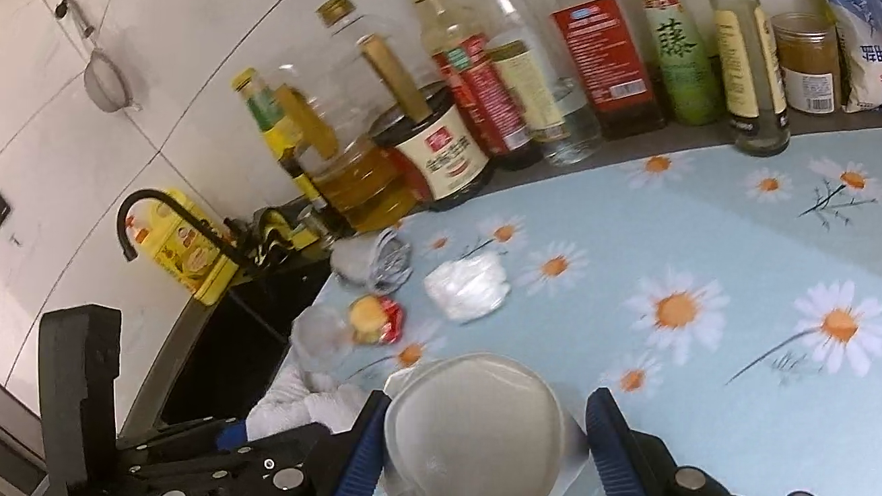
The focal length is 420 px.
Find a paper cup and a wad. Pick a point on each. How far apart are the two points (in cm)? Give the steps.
Paper cup: at (478, 449), depth: about 10.2 cm
Wad: at (466, 289), depth: about 28.6 cm
Offset across the image: about 4.6 cm
Depth offset = 28.6 - 10.2 = 18.4 cm
Total distance = sqrt(offset across the image^2 + depth offset^2) = sqrt(4.6^2 + 18.4^2) = 19.0 cm
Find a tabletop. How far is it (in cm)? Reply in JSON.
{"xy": [793, 254], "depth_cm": 21.0}
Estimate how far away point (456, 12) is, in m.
0.316
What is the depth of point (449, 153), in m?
0.399
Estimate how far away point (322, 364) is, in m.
0.381
